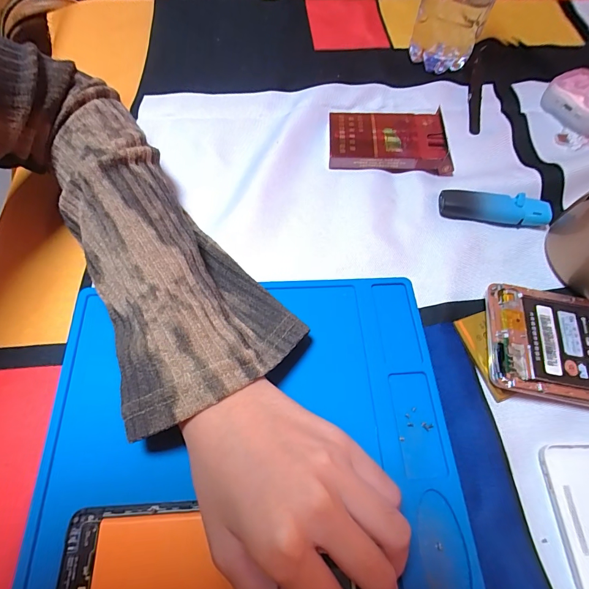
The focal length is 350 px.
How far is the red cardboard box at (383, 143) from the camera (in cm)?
30.3
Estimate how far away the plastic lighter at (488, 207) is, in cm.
27.7
